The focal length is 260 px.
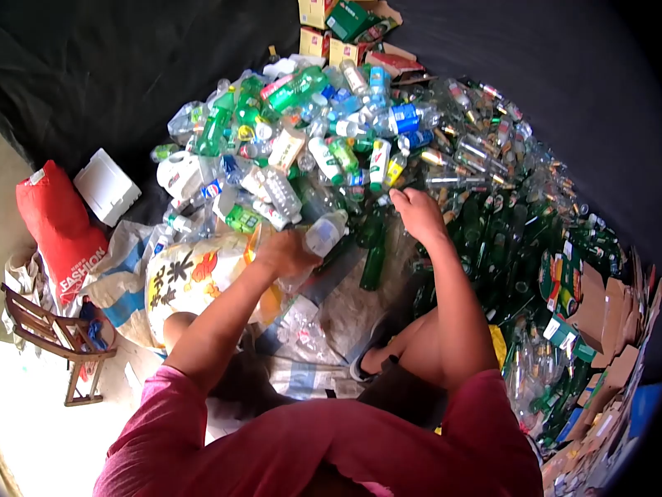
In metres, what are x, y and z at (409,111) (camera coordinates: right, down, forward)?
(0.302, -0.499, 0.813)

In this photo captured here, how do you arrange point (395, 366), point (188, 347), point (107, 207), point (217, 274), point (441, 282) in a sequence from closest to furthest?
point (188, 347), point (441, 282), point (395, 366), point (217, 274), point (107, 207)

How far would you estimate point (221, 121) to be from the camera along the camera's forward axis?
0.860m

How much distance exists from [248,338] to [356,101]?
95.4 centimetres

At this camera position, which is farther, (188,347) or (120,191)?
(120,191)

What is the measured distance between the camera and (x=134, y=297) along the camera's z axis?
2.608 ft

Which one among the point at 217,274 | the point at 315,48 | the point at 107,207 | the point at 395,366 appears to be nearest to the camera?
the point at 395,366

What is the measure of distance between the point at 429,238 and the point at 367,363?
532mm

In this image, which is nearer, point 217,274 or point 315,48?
point 217,274

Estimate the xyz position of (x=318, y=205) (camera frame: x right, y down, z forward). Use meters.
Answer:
(-0.049, -0.171, 1.004)

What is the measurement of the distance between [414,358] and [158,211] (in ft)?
3.846

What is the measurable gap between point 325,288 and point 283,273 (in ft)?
1.805

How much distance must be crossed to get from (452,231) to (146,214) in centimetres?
139.2

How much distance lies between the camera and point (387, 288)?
0.960m

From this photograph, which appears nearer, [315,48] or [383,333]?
[383,333]

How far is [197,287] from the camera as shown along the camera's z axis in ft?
2.053

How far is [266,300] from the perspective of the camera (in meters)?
0.670

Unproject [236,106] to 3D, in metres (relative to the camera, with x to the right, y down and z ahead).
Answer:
(-0.377, -0.587, 0.880)

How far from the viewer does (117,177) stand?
0.765 metres

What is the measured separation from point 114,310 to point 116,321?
0.046 metres

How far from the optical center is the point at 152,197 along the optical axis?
973 millimetres

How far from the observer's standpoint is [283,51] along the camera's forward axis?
1229mm

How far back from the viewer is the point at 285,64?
3.982ft
